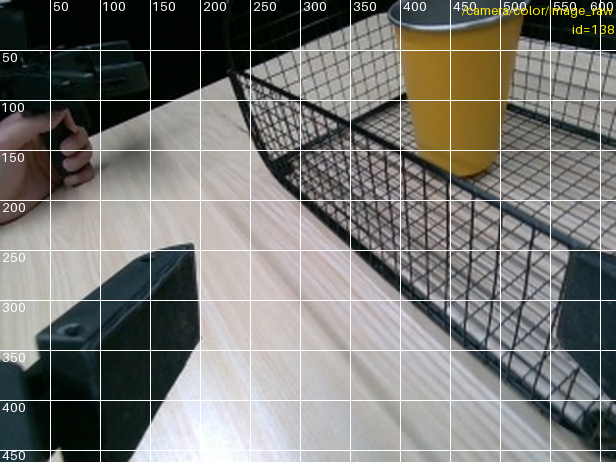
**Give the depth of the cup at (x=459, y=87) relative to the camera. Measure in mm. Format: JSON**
{"answer_mm": 248}

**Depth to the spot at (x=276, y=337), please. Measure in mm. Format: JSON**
{"answer_mm": 250}

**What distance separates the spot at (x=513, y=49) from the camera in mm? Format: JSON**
{"answer_mm": 243}

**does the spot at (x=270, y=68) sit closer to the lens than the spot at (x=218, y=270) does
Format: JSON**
{"answer": false}

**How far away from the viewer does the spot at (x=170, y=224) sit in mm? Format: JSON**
{"answer_mm": 364}

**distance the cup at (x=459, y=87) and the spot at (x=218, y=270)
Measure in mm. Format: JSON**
{"answer_mm": 202}

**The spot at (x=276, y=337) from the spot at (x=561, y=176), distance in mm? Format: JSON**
{"answer_mm": 228}

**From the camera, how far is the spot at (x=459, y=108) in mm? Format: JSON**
{"answer_mm": 259}

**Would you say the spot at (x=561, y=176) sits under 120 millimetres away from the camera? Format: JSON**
{"answer": false}

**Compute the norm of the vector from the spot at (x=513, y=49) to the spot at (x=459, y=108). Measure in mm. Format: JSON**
{"answer_mm": 45}

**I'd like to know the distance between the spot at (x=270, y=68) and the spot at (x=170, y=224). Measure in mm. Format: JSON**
{"answer_mm": 328}

